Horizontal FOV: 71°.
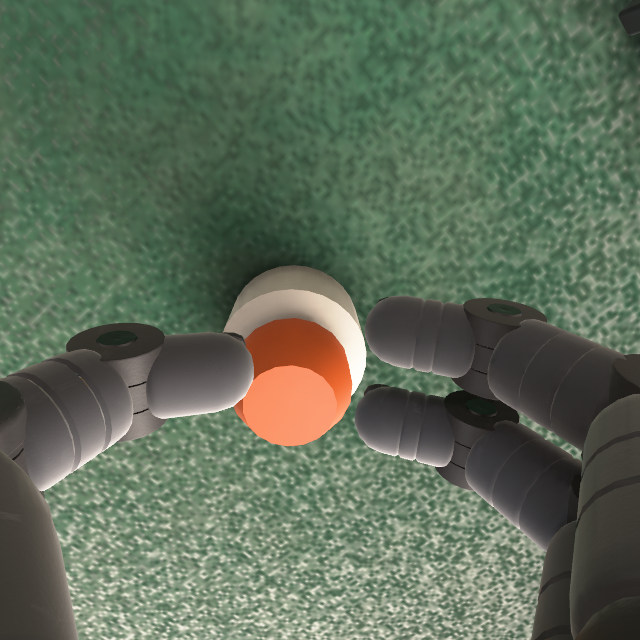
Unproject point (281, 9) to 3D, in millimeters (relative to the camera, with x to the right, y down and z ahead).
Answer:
(-18, -146, 211)

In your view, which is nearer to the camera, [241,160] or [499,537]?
[241,160]

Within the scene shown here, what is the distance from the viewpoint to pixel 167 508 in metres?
0.322

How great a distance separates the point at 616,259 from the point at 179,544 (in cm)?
35.1

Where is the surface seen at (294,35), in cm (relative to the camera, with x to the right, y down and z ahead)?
(-1.2, -13.6, 21.5)

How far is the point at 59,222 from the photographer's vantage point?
24.5cm

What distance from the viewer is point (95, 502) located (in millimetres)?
318

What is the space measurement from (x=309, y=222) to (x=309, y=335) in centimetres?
8.1

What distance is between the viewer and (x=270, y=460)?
309mm

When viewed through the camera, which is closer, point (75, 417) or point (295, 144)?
point (75, 417)

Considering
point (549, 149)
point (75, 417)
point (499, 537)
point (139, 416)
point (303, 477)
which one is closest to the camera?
point (75, 417)

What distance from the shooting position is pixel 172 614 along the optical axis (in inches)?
14.30

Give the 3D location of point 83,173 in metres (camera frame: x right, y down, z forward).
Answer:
(-0.124, -0.077, 0.236)

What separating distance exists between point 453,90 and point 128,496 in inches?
12.83

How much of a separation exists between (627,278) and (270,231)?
0.212m

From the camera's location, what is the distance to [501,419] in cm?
12.6

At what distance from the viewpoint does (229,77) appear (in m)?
0.221

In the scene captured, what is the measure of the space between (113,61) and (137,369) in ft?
0.591

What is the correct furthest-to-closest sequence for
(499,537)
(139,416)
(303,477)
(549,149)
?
(499,537) → (303,477) → (549,149) → (139,416)

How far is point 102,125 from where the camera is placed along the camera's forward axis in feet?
0.746

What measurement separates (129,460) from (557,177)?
316 millimetres

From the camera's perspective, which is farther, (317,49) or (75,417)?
(317,49)

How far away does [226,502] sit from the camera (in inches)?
12.66
